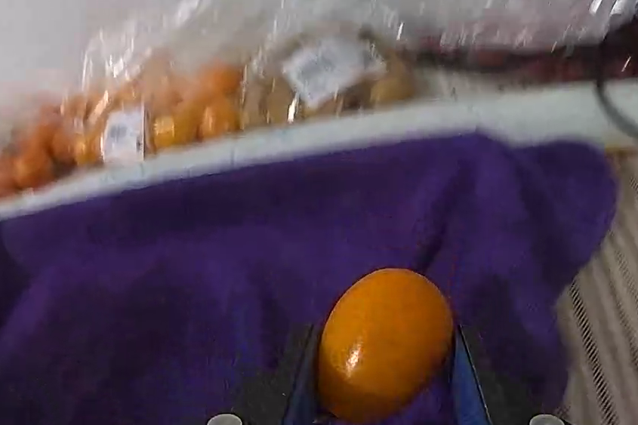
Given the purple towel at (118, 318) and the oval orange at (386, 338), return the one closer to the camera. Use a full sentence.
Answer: Depth-wise, of the purple towel at (118, 318) and the oval orange at (386, 338), the nearer is the oval orange.
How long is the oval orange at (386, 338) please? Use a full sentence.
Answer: Physically, the oval orange at (386, 338) is about 0.043 m in length.
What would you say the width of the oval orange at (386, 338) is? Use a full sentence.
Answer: A gripper closing on the oval orange at (386, 338) needs an opening of about 0.030 m.
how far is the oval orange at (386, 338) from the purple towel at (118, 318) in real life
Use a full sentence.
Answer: The direct distance between the purple towel at (118, 318) and the oval orange at (386, 338) works out to 0.169 m.
